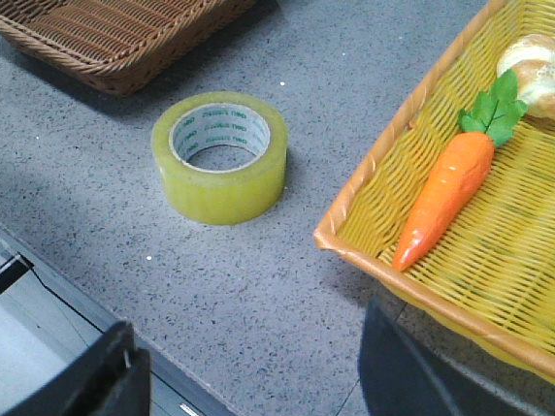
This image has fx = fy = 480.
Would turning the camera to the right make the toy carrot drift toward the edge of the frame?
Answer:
No.
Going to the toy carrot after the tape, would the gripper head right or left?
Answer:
Right.
